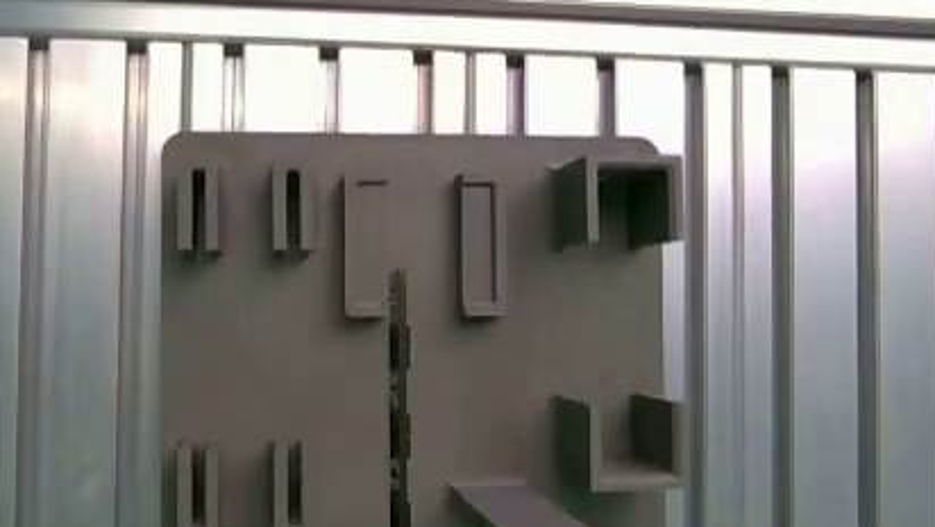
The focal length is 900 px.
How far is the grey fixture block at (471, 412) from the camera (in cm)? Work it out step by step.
Real size ≈ 19.9 cm
Edge pixels: (162, 412), (679, 412)
Size in the image = 679 - 162 = 517 px
Distance from the camera = focal length · real size / size in the image = 900 · 19.9 / 517 = 34.6 cm
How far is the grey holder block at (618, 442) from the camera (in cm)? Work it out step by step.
Real size ≈ 4.9 cm
Edge pixels: (554, 442), (684, 442)
Size in the image = 684 - 554 = 130 px
Distance from the camera = focal length · real size / size in the image = 900 · 4.9 / 130 = 33.9 cm
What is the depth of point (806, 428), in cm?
38.7
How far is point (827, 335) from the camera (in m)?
0.389
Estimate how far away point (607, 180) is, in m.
0.368
